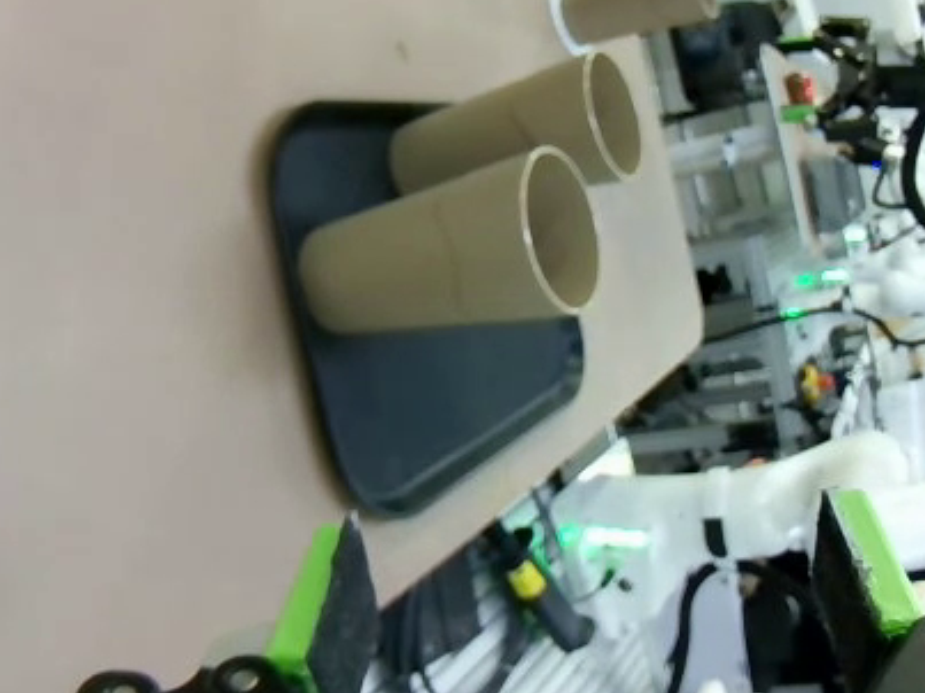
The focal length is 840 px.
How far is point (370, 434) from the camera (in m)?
0.49
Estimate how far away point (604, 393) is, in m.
0.80
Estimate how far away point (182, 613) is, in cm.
34.6
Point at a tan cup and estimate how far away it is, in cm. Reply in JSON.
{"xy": [494, 244], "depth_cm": 39.1}
